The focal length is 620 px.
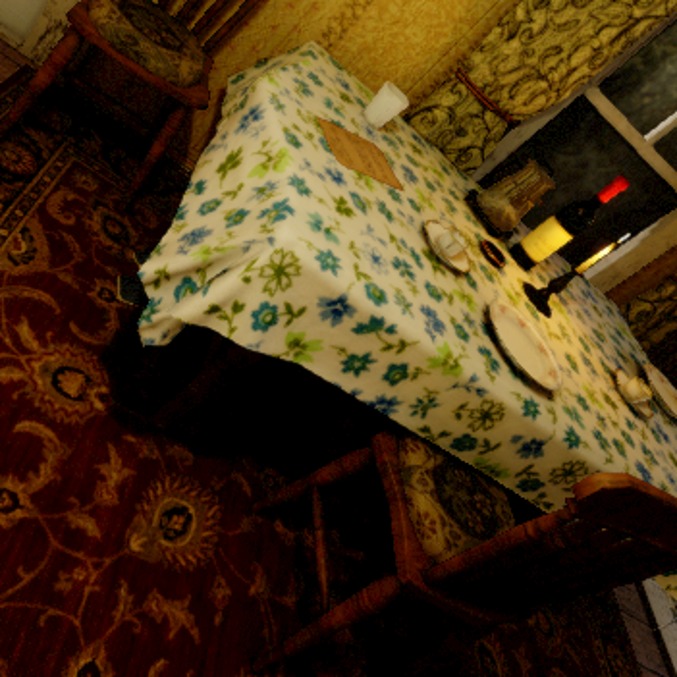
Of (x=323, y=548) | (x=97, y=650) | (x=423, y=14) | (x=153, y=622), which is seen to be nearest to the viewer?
(x=97, y=650)

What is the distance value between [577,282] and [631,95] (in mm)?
842

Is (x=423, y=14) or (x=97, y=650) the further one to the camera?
(x=423, y=14)

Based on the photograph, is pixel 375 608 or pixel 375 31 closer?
pixel 375 608

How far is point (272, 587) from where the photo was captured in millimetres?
1895

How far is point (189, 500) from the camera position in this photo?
1.84 m

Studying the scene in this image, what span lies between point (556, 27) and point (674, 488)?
1.61 m

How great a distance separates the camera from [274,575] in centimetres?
192

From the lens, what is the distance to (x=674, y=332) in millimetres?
3203

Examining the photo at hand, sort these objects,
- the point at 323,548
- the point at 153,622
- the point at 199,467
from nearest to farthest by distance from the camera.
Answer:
the point at 153,622
the point at 323,548
the point at 199,467

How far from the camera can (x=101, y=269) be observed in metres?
2.05

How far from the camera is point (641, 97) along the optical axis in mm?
2506

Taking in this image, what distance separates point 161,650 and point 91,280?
1064mm

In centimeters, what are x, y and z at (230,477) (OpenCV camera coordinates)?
(-33, 40, 199)

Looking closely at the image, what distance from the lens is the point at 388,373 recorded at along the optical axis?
1.52 metres

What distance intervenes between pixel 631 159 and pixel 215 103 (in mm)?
1886

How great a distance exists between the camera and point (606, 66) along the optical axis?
2345 millimetres

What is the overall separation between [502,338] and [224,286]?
0.83m

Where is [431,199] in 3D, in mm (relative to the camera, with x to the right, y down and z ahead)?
(314, -477, 2028)

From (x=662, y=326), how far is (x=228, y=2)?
258 cm

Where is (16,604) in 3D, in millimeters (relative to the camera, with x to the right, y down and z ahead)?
(-677, 541, 1418)

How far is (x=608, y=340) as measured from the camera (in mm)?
2543

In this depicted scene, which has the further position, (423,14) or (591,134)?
(591,134)
